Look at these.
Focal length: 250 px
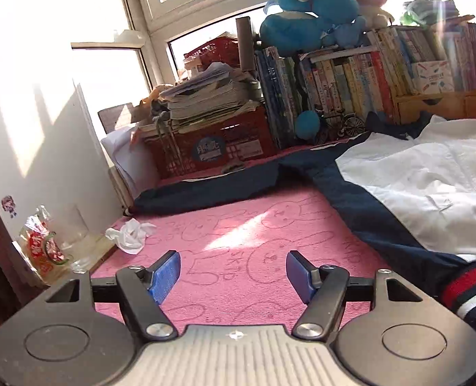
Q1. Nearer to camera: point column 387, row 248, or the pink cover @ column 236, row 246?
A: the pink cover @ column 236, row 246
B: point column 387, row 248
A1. B

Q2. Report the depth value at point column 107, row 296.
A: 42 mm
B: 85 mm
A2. B

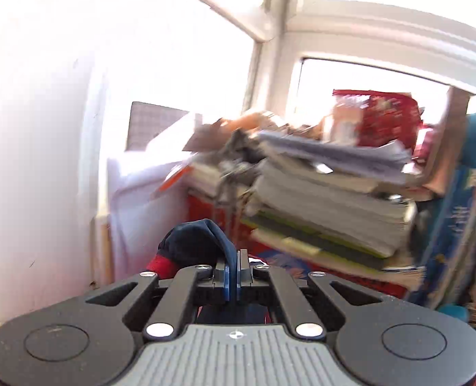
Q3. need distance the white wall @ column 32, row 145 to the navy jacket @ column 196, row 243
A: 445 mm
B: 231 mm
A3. B

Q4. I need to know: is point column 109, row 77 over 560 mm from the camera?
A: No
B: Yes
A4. A

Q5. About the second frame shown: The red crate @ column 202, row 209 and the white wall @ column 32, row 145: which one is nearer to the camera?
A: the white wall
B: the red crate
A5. A

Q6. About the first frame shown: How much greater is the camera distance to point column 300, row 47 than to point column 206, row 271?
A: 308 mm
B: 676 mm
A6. A

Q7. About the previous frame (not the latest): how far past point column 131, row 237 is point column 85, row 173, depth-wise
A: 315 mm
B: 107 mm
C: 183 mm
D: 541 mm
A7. B

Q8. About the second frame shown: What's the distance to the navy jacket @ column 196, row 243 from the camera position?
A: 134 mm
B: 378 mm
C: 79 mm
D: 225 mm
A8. A

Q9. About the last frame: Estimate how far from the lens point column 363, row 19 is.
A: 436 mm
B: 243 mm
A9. A

